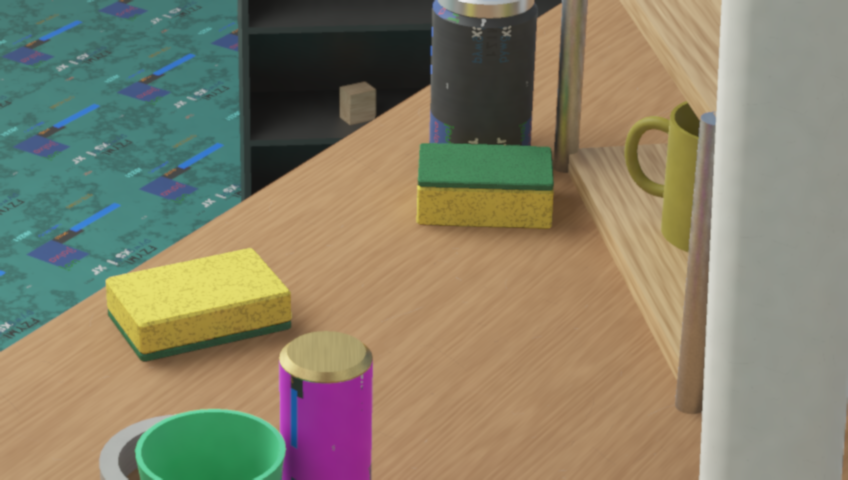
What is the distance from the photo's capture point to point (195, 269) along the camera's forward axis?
1559 millimetres

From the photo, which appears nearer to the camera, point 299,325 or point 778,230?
point 778,230

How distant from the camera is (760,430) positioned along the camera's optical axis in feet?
3.357

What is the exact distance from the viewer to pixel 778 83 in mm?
951

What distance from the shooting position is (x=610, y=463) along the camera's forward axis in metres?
1.410

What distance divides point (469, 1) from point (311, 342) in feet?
1.643

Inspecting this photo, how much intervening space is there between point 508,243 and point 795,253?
0.691 metres

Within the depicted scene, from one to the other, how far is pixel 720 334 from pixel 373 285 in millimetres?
610

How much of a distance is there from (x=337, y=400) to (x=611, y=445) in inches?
9.82

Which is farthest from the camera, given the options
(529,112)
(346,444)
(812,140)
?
(529,112)

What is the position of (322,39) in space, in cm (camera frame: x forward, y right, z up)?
(304.9, -13.9, 27.5)

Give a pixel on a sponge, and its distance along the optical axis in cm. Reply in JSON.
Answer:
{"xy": [198, 304], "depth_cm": 151.6}

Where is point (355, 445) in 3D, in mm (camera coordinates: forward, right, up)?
(1271, -39, -117)

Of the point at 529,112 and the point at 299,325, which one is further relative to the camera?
the point at 529,112

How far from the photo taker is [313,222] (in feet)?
5.543

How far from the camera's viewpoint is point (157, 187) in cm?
318.5

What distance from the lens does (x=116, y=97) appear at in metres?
3.452

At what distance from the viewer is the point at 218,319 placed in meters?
1.516
